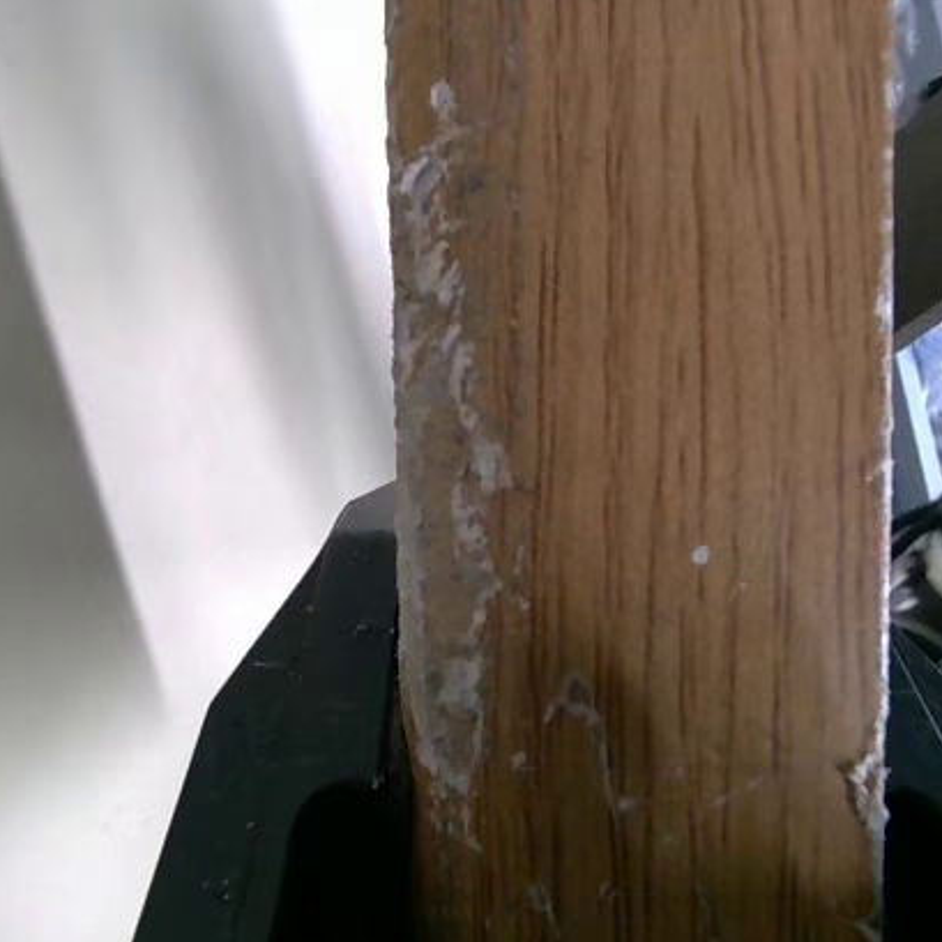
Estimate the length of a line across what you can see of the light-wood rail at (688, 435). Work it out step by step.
Actual size ~ 3.1 cm
Endpoints: (397, 435), (887, 435)
Apparent size = 887 - 397 = 490 px
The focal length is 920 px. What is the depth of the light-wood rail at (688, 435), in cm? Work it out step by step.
Distance from the camera = focal length * actual size / apparent size = 920 * 3.1 / 490 = 5.8 cm
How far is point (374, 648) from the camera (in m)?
0.069
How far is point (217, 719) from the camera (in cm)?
6.4
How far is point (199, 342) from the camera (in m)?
0.183
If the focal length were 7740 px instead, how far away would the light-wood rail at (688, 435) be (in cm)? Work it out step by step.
Distance from the camera = focal length * actual size / apparent size = 7740 * 3.1 / 490 = 49.0 cm
